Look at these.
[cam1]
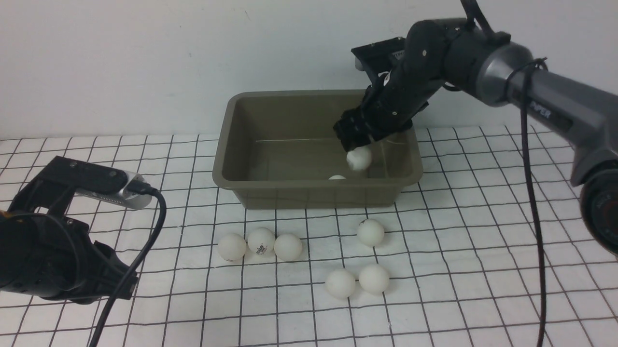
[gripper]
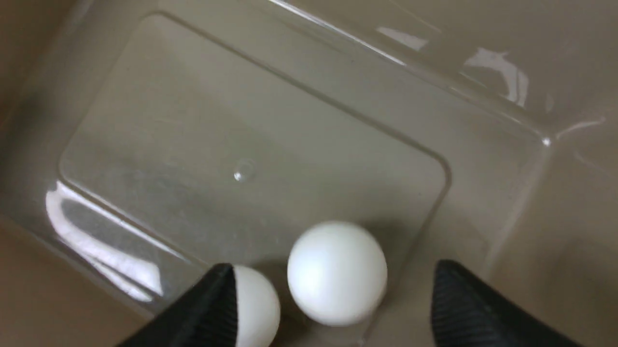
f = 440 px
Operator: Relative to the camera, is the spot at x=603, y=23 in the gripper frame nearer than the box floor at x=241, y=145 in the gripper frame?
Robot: Yep.
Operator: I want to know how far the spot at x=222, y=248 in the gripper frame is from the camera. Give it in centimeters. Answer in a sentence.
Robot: I'd say 20.6cm.
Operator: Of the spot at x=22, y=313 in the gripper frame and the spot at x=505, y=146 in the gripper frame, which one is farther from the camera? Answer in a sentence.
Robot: The spot at x=505, y=146 in the gripper frame is the farther one.
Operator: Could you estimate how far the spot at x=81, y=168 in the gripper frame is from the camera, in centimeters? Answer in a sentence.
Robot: The spot at x=81, y=168 in the gripper frame sits about 21.7cm away.
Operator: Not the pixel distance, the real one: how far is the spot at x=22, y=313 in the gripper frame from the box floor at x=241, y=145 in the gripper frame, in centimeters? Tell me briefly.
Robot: Just about 11.1cm.
